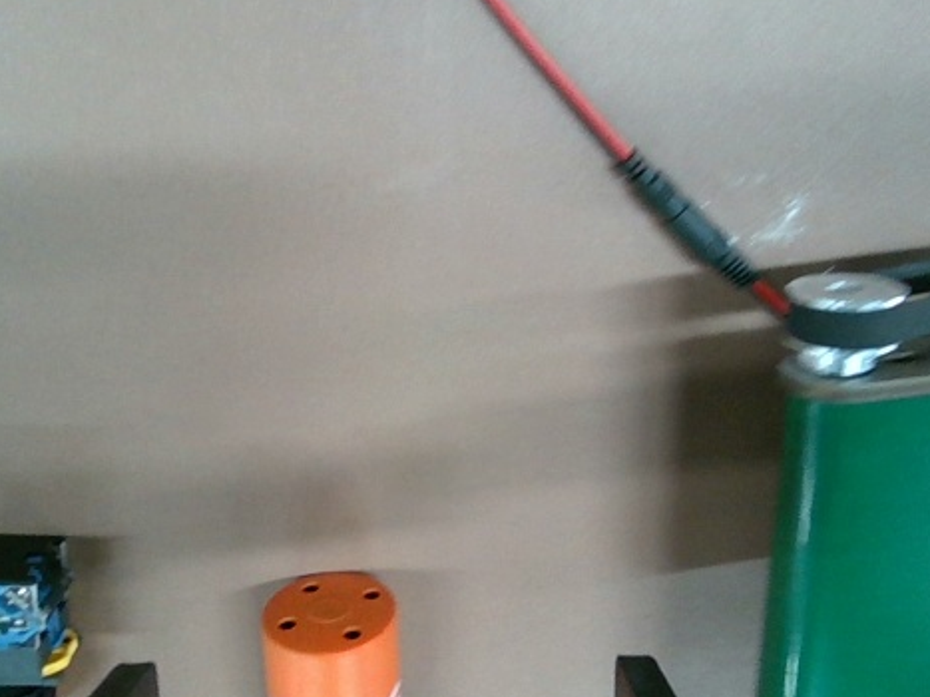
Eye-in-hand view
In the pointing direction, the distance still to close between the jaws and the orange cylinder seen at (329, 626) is 0.09 m.
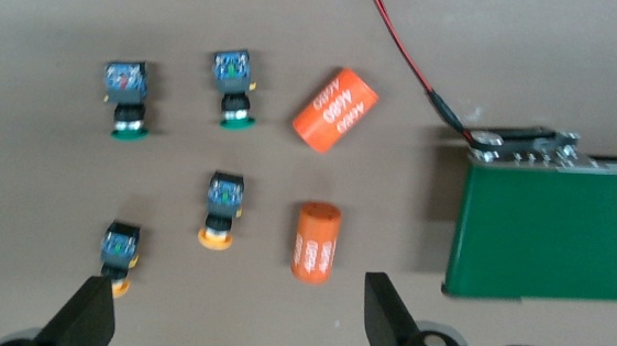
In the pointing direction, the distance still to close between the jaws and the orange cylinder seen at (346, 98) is 0.25 m.
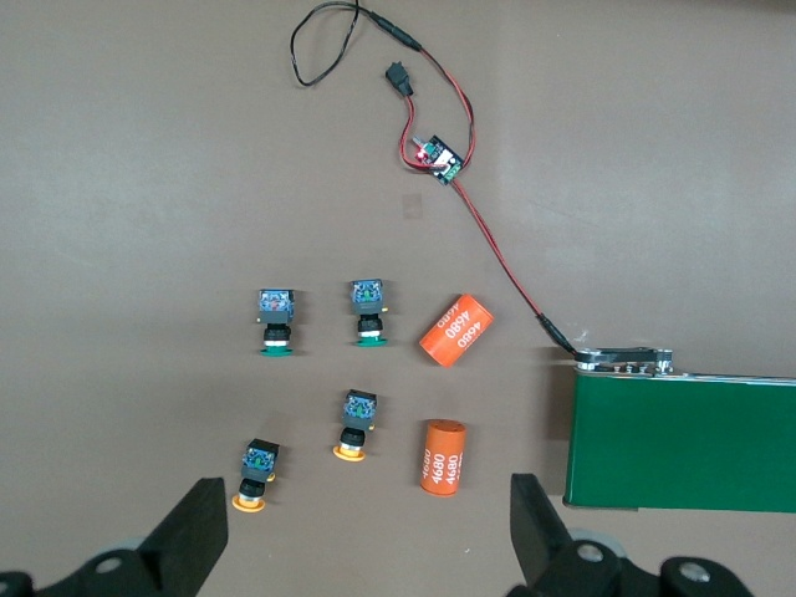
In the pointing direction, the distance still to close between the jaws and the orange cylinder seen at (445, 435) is 0.38 m.
